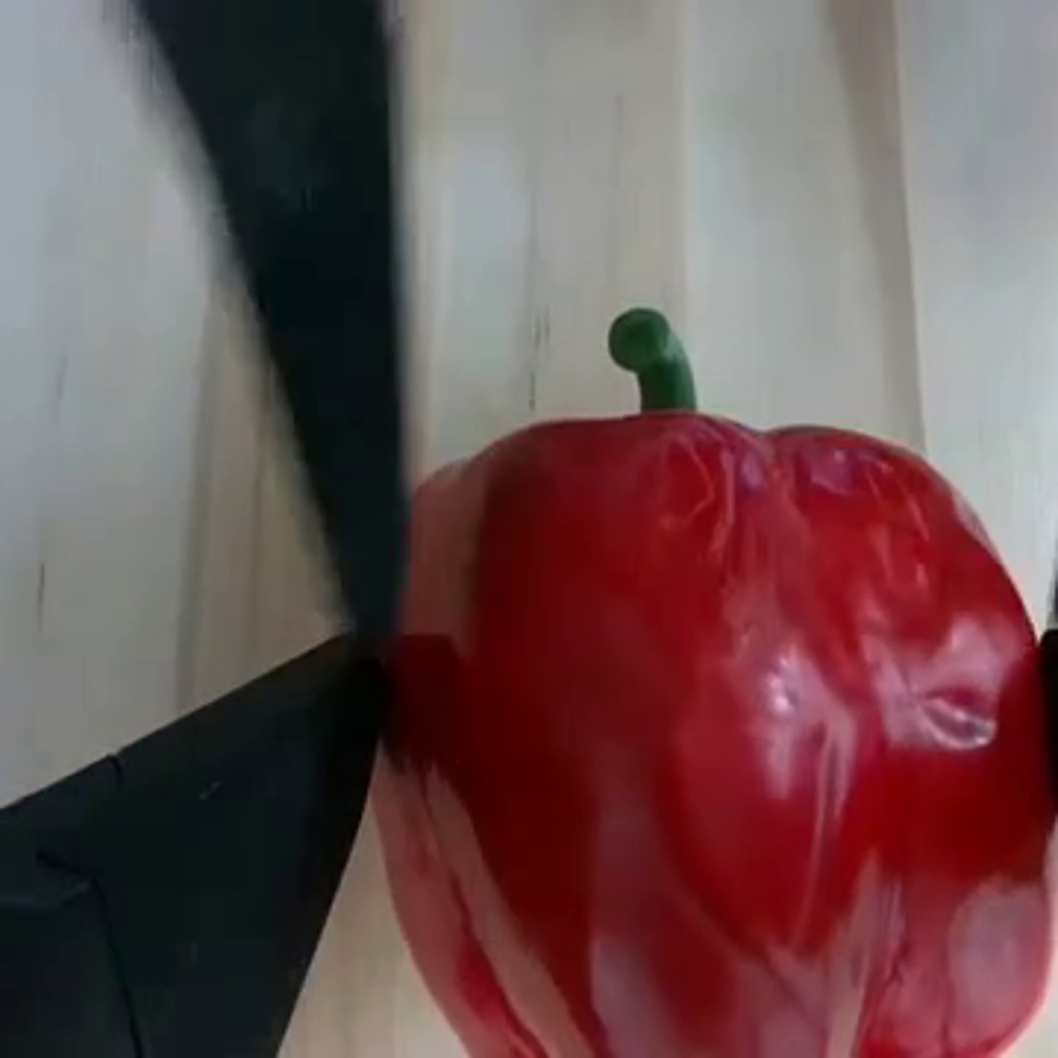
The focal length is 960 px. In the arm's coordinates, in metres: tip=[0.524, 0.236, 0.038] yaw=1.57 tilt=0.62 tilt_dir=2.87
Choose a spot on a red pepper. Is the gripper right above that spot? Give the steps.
Red pepper: pixel (724, 733)
Spot straight below the gripper: (740, 692)
Offset right in the image ~ -0.011 m
Offset up in the image ~ -0.005 m
Image right, in the arm's axes = (cos(yaw), sin(yaw)) = (cos(1.57), sin(1.57)) = (0.001, 1.000)
Image up, in the arm's axes = (-sin(yaw), cos(yaw)) = (-1.000, 0.001)
Move = offset right * image right + offset up * image up = -0.011 * (0.001, 1.000) + (-0.005) * (-1.000, 0.001) = (0.005, -0.011) m
Target = tip + move = (0.524, 0.236) + (0.005, -0.011) = (0.529, 0.225) m
Length of the move = sqrt(0.005**2 + (-0.011)**2) = 0.012 m
Lined up (within 0.02 m)? 0.012 < 0.02, so yes
